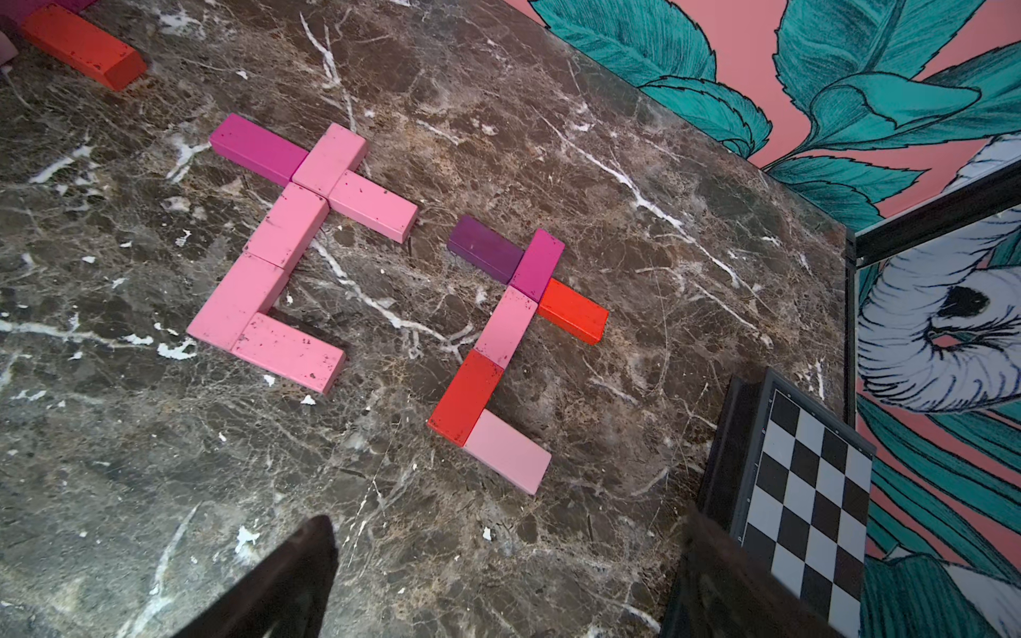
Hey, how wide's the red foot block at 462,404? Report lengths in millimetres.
29 mm

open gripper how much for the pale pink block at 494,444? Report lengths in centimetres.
3.0 cm

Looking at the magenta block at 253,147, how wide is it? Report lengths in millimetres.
32 mm

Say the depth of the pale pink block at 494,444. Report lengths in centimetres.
25.7 cm

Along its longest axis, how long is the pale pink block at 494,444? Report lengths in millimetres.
59 mm

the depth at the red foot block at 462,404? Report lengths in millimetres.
259 mm

